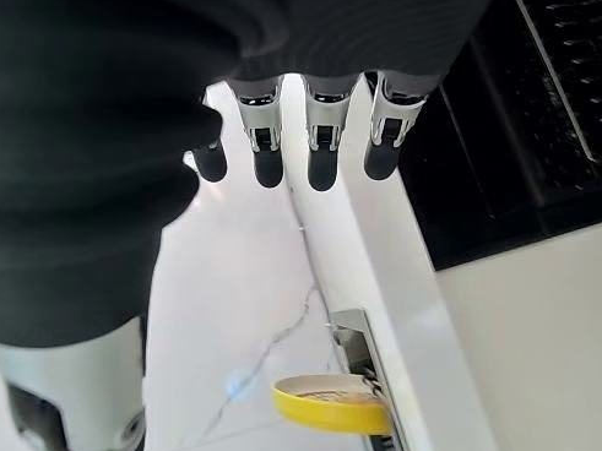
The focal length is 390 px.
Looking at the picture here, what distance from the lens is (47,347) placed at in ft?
0.193

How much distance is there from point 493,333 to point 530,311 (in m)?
0.033

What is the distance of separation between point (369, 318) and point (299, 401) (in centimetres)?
15.1

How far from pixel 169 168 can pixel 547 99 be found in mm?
383

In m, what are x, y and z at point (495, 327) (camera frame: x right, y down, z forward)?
(0.145, 0.077, 0.292)

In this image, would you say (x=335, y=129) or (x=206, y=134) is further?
(x=335, y=129)

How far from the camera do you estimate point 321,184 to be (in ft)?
0.600

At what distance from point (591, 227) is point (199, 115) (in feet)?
1.142

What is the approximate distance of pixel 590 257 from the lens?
0.304 metres

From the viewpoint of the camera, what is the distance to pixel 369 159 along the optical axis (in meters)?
0.168

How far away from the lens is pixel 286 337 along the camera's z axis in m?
0.764

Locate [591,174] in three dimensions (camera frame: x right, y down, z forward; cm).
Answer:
(23.6, -4.1, 32.3)

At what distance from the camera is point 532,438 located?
0.277m

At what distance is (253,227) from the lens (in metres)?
0.808

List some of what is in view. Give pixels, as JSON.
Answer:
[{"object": "plate", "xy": [331, 400]}]

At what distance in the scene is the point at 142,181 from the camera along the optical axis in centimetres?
5.8

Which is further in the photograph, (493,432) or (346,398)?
(346,398)

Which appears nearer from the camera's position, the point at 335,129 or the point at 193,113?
the point at 193,113
